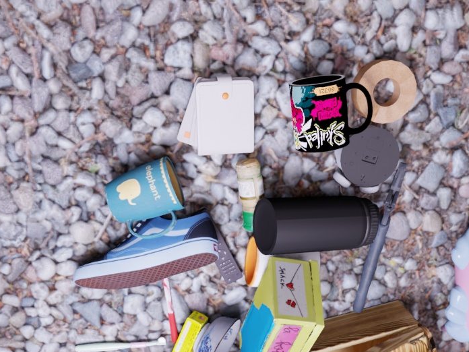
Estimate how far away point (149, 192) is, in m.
0.889
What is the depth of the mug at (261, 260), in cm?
100.2
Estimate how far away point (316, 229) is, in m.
0.917
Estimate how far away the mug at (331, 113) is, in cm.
91.7
